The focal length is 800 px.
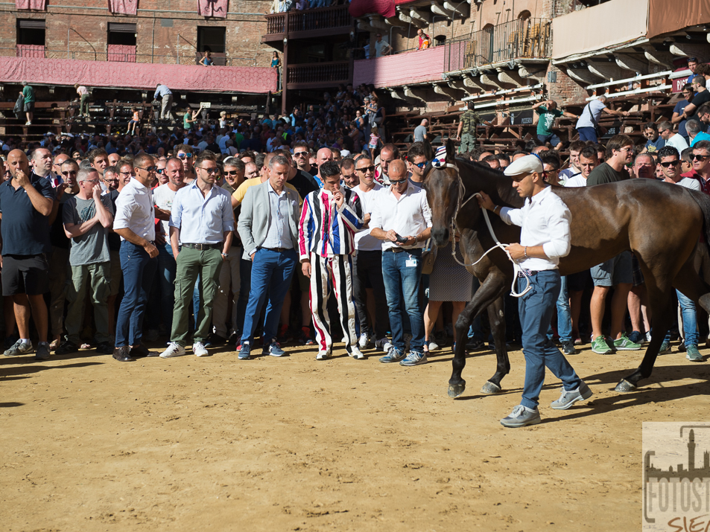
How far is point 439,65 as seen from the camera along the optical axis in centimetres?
3829

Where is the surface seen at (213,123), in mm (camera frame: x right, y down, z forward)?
(-7042, -7114, 39622)

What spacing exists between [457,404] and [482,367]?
5.62 feet

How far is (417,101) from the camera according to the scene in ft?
136

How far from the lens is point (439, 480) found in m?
5.24

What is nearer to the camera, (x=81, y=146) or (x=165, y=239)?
(x=165, y=239)

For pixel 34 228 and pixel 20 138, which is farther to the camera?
pixel 20 138

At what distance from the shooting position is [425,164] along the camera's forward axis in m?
8.81

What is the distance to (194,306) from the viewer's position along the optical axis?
996 cm

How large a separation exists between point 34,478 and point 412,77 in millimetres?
36538

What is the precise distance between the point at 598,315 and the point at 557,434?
3.57 meters

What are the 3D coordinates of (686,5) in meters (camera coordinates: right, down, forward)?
(9.21, -7.24, 22.40)

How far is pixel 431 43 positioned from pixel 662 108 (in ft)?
71.8

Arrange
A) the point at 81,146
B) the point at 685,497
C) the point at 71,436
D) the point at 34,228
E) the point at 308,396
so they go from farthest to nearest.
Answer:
the point at 81,146 > the point at 34,228 > the point at 308,396 > the point at 71,436 > the point at 685,497

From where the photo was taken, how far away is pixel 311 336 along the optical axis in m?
10.5

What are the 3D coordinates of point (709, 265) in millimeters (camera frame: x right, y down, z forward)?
(3408, -7, 7772)

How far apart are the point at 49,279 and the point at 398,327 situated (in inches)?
166

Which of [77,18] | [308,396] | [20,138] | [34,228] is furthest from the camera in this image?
[77,18]

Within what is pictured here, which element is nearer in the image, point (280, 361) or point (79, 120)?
point (280, 361)

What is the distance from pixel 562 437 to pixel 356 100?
36069mm

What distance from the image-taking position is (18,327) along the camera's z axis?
30.4 feet

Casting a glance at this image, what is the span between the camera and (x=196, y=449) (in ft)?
19.3

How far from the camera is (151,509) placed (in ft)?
15.6
